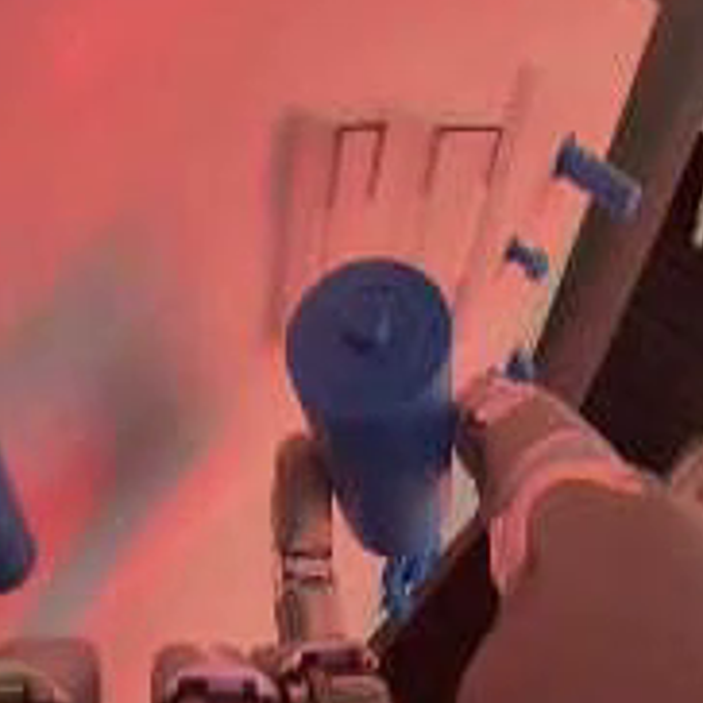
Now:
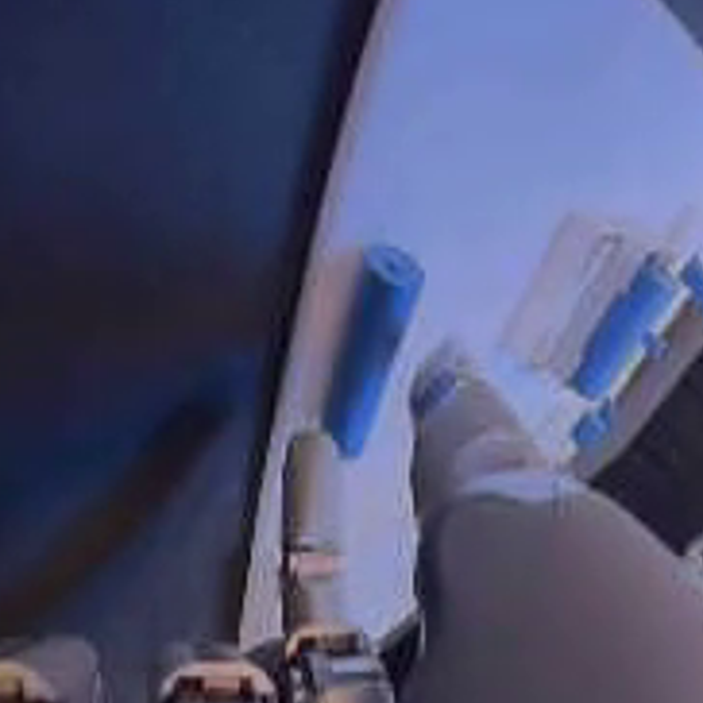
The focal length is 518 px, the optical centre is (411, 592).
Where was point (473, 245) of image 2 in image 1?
[107, 246]
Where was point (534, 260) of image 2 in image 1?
[253, 219]
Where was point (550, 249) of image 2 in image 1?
[275, 194]
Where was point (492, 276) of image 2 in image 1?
[180, 269]
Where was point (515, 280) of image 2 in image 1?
[233, 257]
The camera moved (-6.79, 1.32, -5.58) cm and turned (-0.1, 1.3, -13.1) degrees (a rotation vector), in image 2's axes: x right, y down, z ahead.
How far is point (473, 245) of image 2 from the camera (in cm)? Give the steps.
Match in image 1: (107, 246)
Lens distortion: too large to triangulate
Depth ~ 14.1 cm
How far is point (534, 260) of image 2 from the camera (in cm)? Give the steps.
Match in image 1: (253, 219)
Lens distortion: too large to triangulate
Depth ~ 16.8 cm
